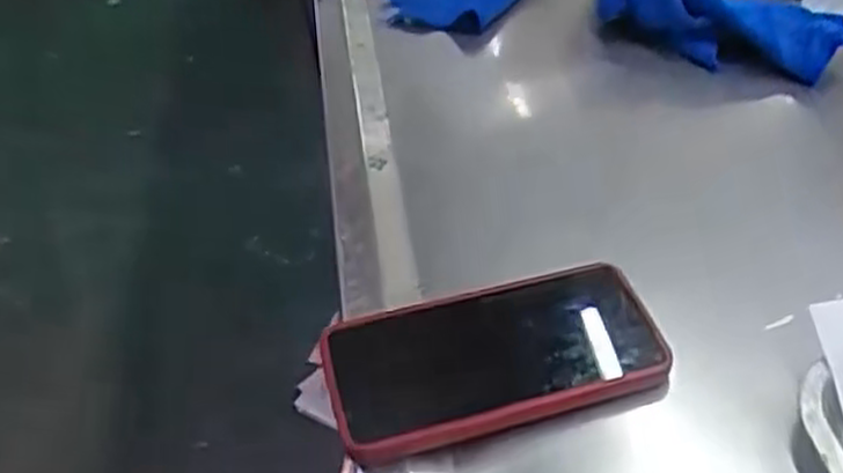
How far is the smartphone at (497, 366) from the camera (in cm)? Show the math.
Edge pixels: (329, 401), (649, 312)
Physical size parallel to the image plane ~ 16.8 cm
Size in the image = sqrt((649 - 329)**2 + (401 - 312)**2) = 332 px
Focal length ~ 890 px
Depth = focal length * physical size / size in the image = 890 * 16.8 / 332 = 45.0 cm
